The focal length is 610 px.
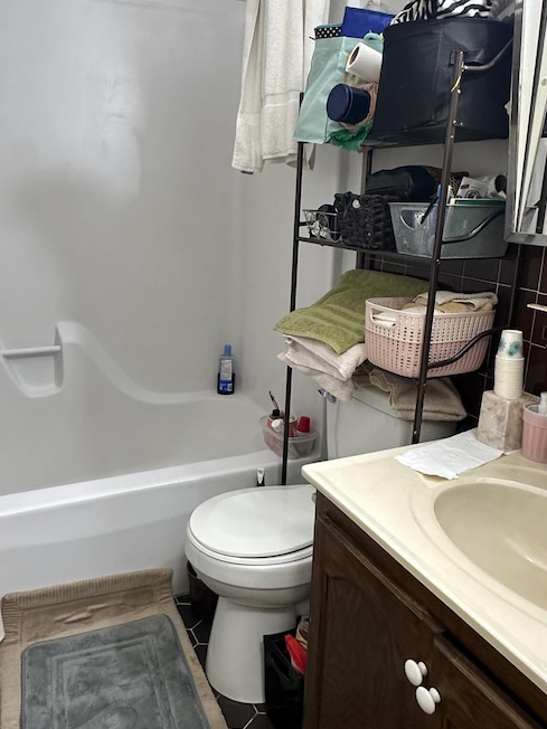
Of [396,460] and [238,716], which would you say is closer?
[396,460]

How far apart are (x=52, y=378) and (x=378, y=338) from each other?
5.33 ft

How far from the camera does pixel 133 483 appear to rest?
187 cm

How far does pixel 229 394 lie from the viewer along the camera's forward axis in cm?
275

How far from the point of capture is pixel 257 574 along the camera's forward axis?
4.85ft

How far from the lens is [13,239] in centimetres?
232

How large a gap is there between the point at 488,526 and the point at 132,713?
1075mm

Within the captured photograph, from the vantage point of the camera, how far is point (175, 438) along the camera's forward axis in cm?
271

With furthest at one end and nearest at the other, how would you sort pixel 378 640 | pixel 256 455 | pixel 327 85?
pixel 256 455, pixel 327 85, pixel 378 640

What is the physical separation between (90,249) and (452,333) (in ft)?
5.46

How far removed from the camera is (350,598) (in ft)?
3.61

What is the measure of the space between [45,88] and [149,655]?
77.8 inches

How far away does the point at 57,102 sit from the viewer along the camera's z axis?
7.41ft

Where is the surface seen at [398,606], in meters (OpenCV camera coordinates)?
(0.19, 0.38, 0.95)

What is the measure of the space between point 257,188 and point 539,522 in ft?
5.92

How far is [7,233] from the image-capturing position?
7.54 feet

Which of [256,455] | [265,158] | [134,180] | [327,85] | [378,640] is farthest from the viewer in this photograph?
[134,180]

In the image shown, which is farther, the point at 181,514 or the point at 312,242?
the point at 181,514

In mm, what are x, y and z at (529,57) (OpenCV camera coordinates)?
(490, -588, 1133)

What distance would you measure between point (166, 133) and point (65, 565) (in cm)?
168

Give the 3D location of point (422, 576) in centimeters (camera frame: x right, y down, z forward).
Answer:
(21, 30, 87)

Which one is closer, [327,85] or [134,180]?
[327,85]

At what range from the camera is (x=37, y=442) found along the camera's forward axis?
2.47 m
